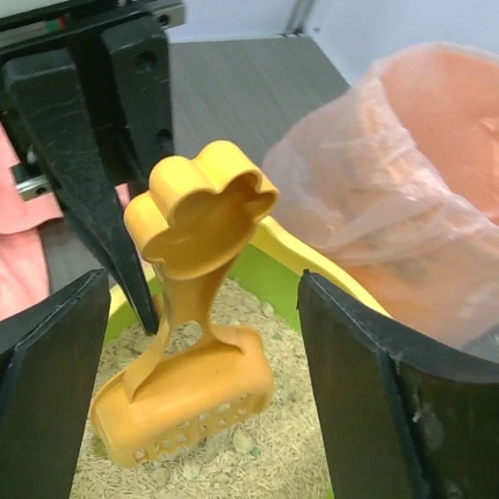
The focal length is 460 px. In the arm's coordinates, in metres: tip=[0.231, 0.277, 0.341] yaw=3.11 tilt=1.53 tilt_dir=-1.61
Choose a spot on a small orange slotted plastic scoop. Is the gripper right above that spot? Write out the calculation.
Small orange slotted plastic scoop: pixel (190, 225)
Spot straight below the gripper: (202, 280)
Error right in the image ~ -0.011 m
Error up in the image ~ -0.005 m (measured in the arm's xy plane; from this camera angle, the point appears above the landing spot)
Image right, in the arm's axes = (cos(yaw), sin(yaw)) = (cos(3.11), sin(3.11)) = (-1.000, 0.032)
Image up, in the arm's axes = (-sin(yaw), cos(yaw)) = (-0.032, -1.000)
Move = error right * image right + error up * image up = -0.011 * (-1.000, 0.032) + (-0.005) * (-0.032, -1.000) = (0.011, 0.005) m
Target = tip + move = (0.231, 0.277) + (0.011, 0.005) = (0.242, 0.282) m
Length of the move = sqrt(0.011**2 + 0.005**2) = 0.012 m
Lined up (within 0.02 m)? 0.012 < 0.02, so yes
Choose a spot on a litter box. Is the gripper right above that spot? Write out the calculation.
Litter box: pixel (274, 261)
Spot straight below the gripper: (202, 280)
Error right in the image ~ 0.123 m
Error up in the image ~ 0.175 m
Image right, in the arm's axes = (cos(yaw), sin(yaw)) = (cos(3.11), sin(3.11)) = (-1.000, 0.032)
Image up, in the arm's axes = (-sin(yaw), cos(yaw)) = (-0.032, -1.000)
Move = error right * image right + error up * image up = 0.123 * (-1.000, 0.032) + 0.175 * (-0.032, -1.000) = (-0.129, -0.171) m
Target = tip + move = (0.231, 0.277) + (-0.129, -0.171) = (0.102, 0.106) m
Length of the move = sqrt((-0.129)**2 + (-0.171)**2) = 0.214 m
Lined up (within 0.02 m)? 0.214 >= 0.02, so no
